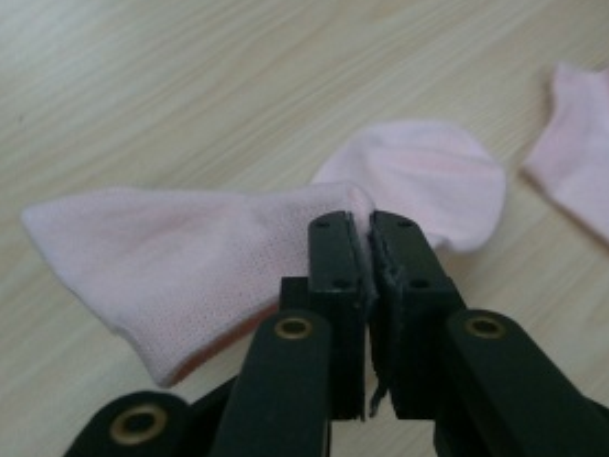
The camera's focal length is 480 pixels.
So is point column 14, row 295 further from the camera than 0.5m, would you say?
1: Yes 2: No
2
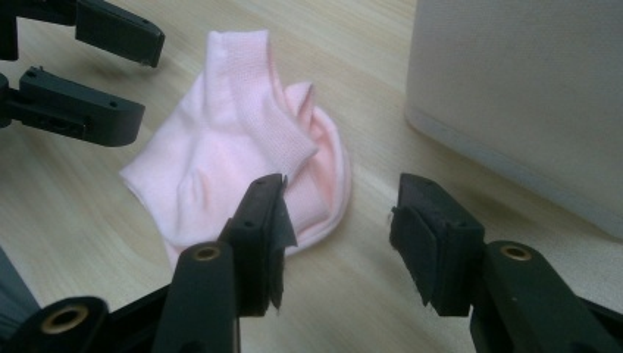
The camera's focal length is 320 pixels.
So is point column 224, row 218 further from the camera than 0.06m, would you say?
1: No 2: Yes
2
